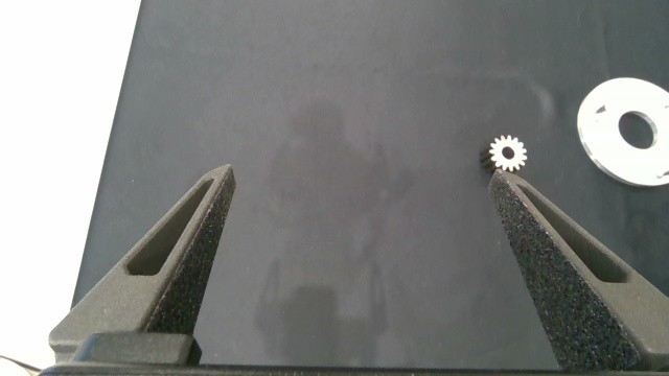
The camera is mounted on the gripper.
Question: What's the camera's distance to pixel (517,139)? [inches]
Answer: Looks like 16.0 inches.

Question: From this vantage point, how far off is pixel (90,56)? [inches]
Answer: It's about 15.9 inches away.

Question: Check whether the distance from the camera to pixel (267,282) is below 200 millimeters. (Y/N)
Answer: N

